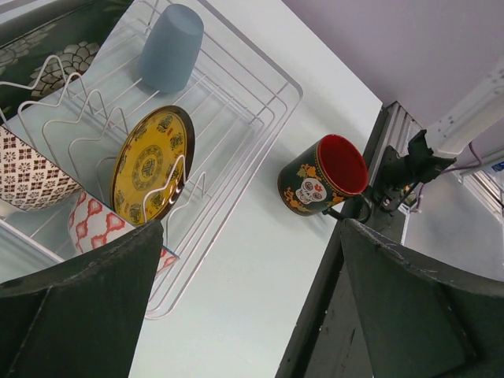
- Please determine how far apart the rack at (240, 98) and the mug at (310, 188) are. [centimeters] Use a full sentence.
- The rack at (240, 98) and the mug at (310, 188) are 22.7 cm apart.
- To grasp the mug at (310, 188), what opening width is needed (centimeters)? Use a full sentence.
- Width-wise, the mug at (310, 188) comes in at 10.0 cm.
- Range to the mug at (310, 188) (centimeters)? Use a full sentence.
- The camera is separated from the mug at (310, 188) by 48.3 cm.
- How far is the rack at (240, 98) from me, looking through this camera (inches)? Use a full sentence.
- The estimated depth of the rack at (240, 98) from the camera is 22.8 in.
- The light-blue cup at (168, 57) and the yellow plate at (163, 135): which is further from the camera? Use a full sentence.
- Of the pair the light-blue cup at (168, 57) and the yellow plate at (163, 135), the one farther out is the light-blue cup.
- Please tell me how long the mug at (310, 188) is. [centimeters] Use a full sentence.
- In real life, the mug at (310, 188) is about 14.8 cm long.
